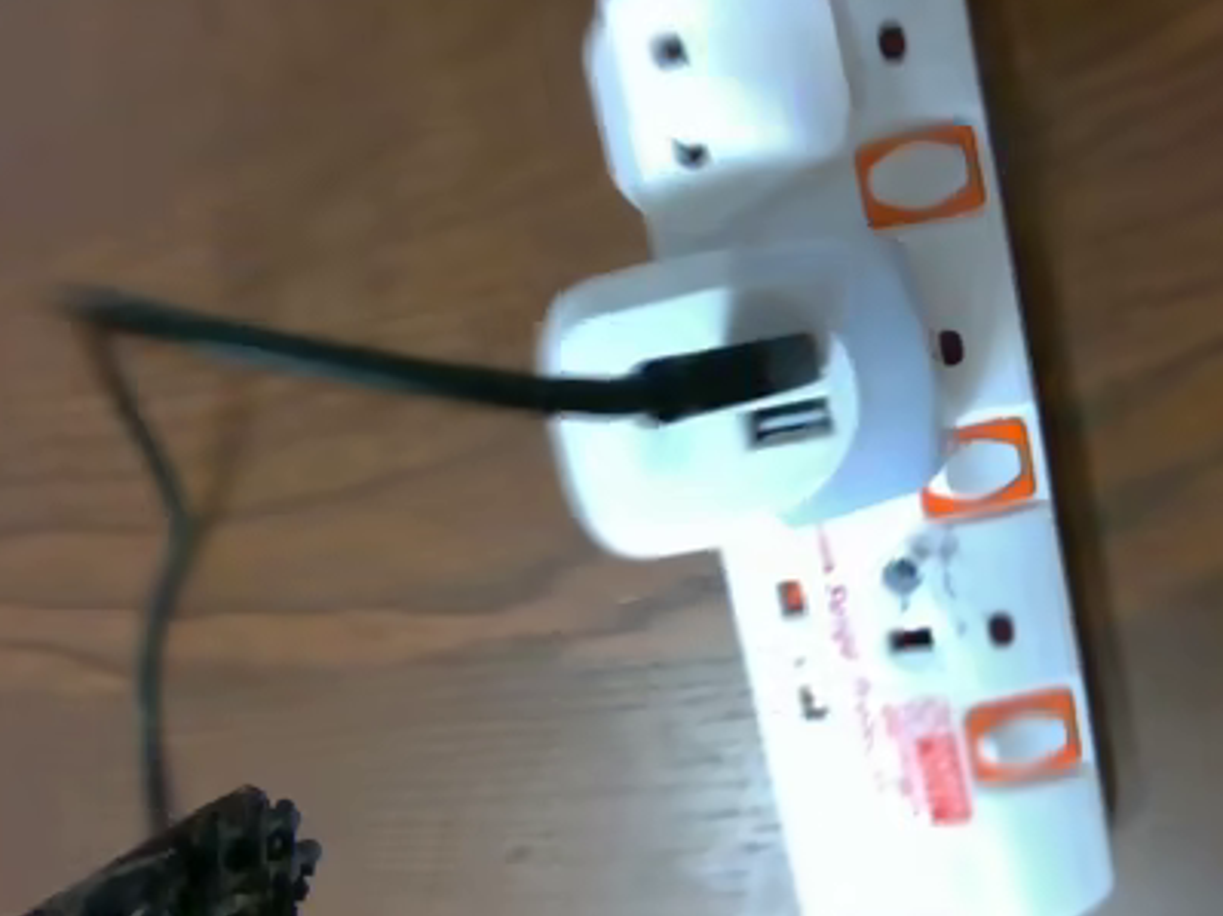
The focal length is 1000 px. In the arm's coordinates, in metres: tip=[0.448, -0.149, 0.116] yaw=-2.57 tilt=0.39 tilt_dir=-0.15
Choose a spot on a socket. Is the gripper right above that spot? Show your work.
Socket: pixel (957, 693)
Going straight down, the gripper lands at: (904, 572)
Error right in the image ≈ 0.011 m
Error up in the image ≈ -0.024 m
Image right, in the arm's axes = (cos(yaw), sin(yaw)) = (cos(-2.57), sin(-2.57)) = (-0.841, -0.541)
Image up, in the arm's axes = (-sin(yaw), cos(yaw)) = (0.541, -0.841)
Move = error right × image right + error up × image up = 0.011 × (-0.841, -0.541) + (-0.024) × (0.541, -0.841) = (-0.022, 0.014) m
Target = tip + move = (0.448, -0.149) + (-0.022, 0.014) = (0.426, -0.135) m
Length of the move = √((-0.022)² + 0.014²) = 0.026 m
Lined up (within 0.02 m)? 0.026 ≥ 0.02, so no
